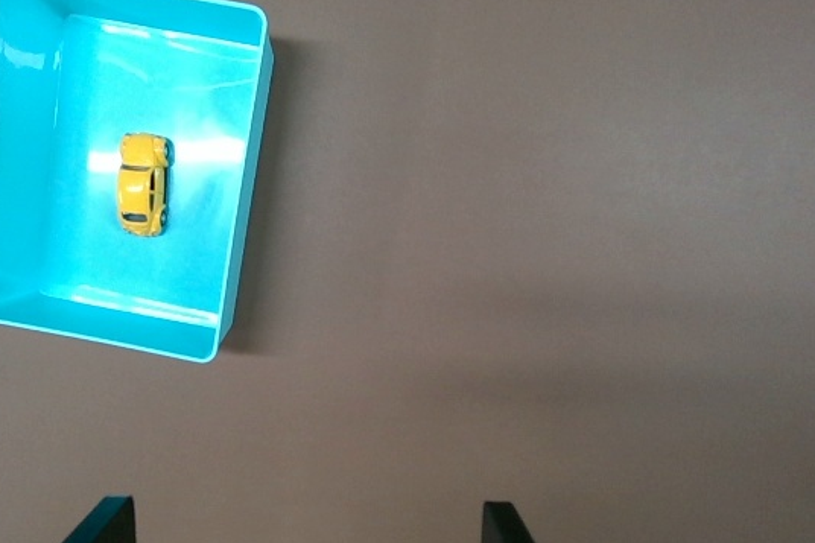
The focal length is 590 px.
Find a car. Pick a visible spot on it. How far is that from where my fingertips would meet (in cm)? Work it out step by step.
Where the fingertips would meet: pixel (309, 535), depth ≈ 16.4 cm
Car: pixel (145, 152), depth ≈ 60.0 cm
Forward = object depth - fingertip depth = 60.0 - 16.4 = 43.6 cm
Right of the fingertips ≈ -19.6 cm
Down from the fingertips ≈ -22.5 cm
Distance = sqrt(forward^2 + right^2 + down^2) = sqrt(43.6^2 + (-19.6)^2 + (-22.5)^2) = 52.8 cm
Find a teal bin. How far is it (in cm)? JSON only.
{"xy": [96, 61], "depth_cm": 61.0}
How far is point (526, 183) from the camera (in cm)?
61.4
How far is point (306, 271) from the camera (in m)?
0.640
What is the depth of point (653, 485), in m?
0.666
